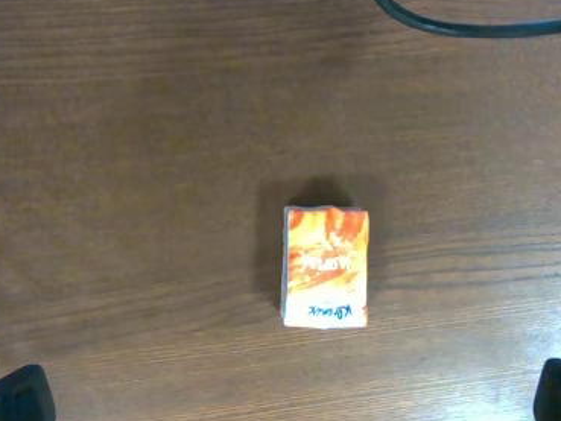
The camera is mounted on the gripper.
- Along the direction of approach, how far does the orange pack lie ahead of the tips (centimetres)? Answer in JSON.
- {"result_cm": 19.4}
- How far to the left or right of where the gripper is pointing is the orange pack (centimetres)? Answer in JSON. Count right as positive.
- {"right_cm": 1.6}
